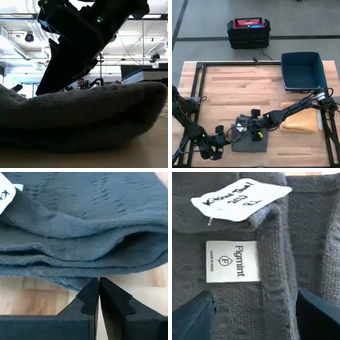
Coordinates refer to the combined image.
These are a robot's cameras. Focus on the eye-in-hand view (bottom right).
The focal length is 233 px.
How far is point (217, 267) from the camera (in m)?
0.152
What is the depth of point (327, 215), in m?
0.158
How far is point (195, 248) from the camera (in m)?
0.157
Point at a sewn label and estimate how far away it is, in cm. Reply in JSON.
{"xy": [234, 262], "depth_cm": 15.3}
